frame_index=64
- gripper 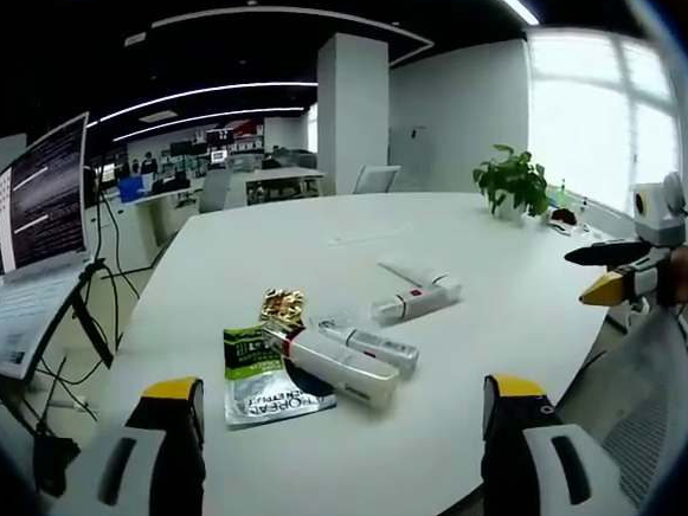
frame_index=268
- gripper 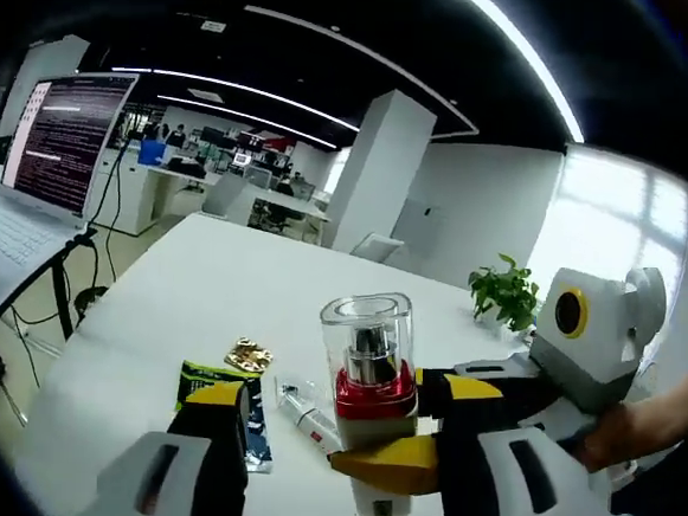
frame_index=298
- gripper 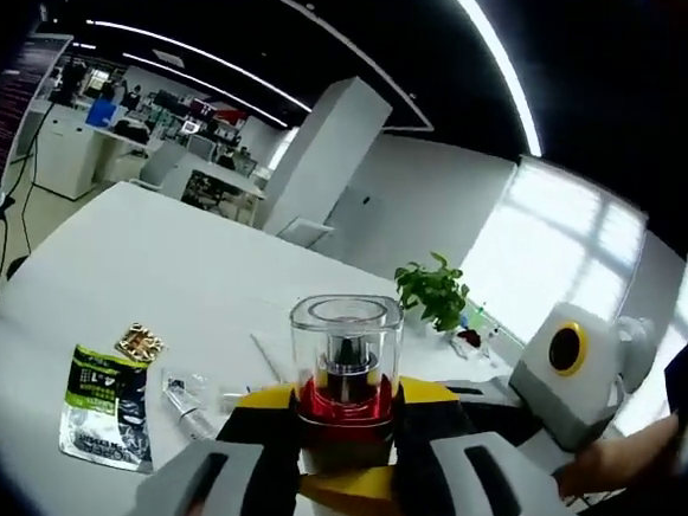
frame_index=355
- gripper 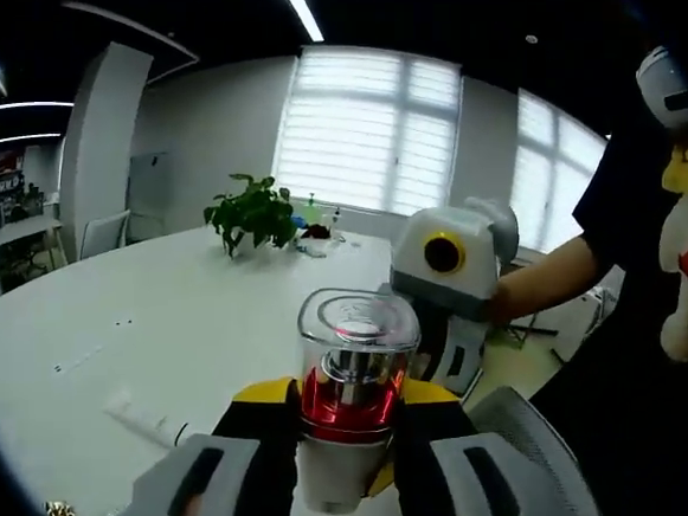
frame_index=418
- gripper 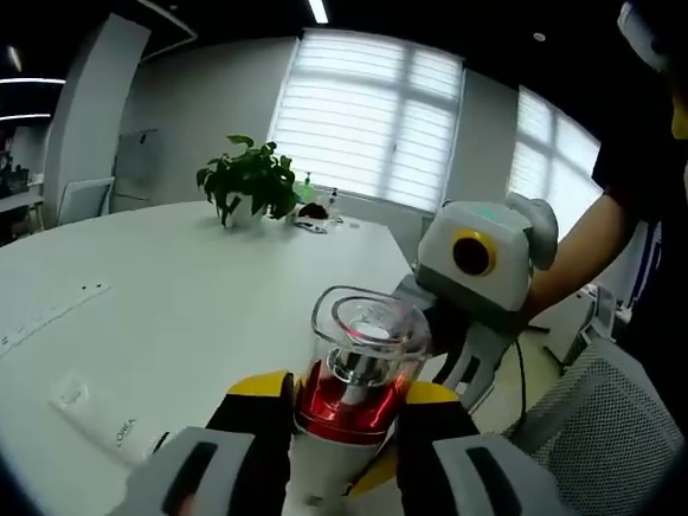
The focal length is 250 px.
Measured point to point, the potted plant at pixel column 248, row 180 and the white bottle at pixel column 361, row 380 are 30.9in apart.
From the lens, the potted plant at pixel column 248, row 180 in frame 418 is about 28.9in away.
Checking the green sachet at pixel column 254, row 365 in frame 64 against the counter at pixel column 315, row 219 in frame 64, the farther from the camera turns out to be the counter.
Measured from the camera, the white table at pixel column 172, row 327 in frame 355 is 17.2in away.
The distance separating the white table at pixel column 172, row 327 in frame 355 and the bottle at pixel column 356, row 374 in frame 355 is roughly 21.2in.
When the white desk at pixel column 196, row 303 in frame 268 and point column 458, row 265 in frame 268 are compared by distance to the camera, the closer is the white desk at pixel column 196, row 303 in frame 268.
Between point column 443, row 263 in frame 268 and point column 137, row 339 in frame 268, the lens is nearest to point column 137, row 339 in frame 268.
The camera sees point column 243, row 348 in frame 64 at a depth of 11.7in.
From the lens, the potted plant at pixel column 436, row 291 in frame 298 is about 39.6in away.
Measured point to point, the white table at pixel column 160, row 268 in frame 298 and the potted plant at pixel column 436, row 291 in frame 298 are 38.8in apart.
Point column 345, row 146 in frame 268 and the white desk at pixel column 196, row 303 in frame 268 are 218.9in apart.
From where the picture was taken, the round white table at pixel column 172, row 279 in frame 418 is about 15.1in away.
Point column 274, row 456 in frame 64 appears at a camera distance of 6.7in.
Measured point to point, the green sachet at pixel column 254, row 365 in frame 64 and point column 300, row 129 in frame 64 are 277.3in apart.
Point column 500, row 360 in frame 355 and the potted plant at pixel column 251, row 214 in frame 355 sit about 89.9in from each other.
